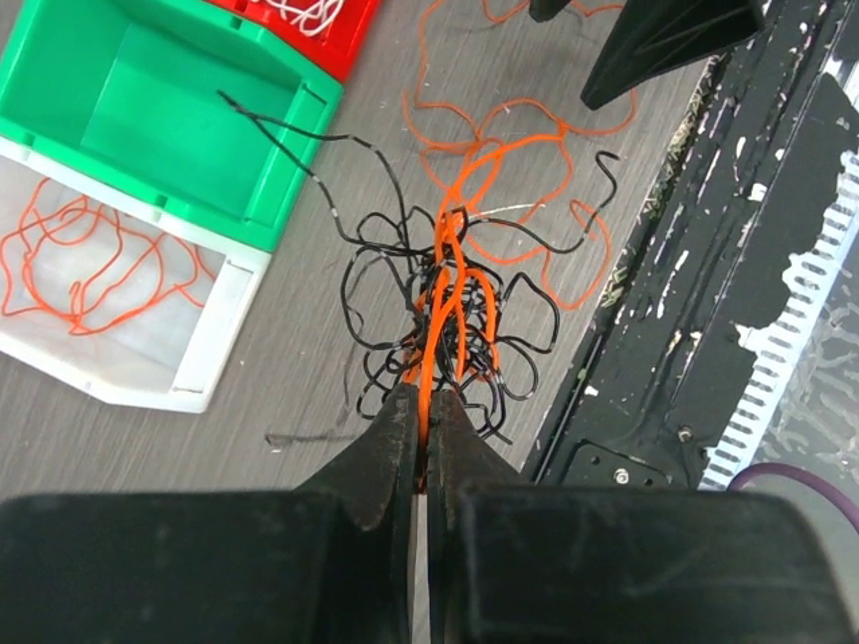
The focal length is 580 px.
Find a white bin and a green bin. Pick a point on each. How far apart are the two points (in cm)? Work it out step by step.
White bin: pixel (146, 362), depth ≈ 41.2 cm
Green bin: pixel (114, 66), depth ≈ 41.2 cm
Gap in the image plane ≈ 21.4 cm
Depth gap = 41.2 - 41.2 = 0.0 cm
Distance = sqrt(gap in the image plane^2 + depth gap^2) = sqrt(21.4^2 + 0.0^2) = 21.4 cm
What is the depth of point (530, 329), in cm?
41.2
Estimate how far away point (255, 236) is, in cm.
37.5
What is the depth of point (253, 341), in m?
0.422
